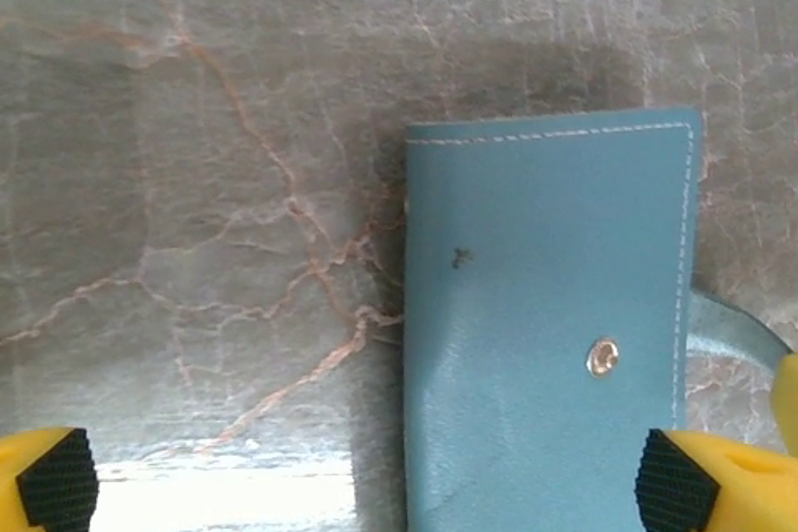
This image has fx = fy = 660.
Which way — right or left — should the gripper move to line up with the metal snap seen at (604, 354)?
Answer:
right
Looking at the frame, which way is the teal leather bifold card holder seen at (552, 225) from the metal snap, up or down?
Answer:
up
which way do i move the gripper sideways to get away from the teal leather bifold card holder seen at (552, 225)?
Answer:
left
